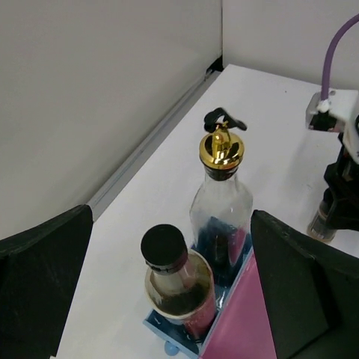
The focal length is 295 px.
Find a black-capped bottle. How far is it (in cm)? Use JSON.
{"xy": [171, 278], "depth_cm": 22.1}
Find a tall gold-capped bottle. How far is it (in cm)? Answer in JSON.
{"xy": [221, 196], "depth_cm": 26.6}
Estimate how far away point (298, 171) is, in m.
0.534
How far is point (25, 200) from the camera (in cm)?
43.6
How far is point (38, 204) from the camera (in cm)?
46.4
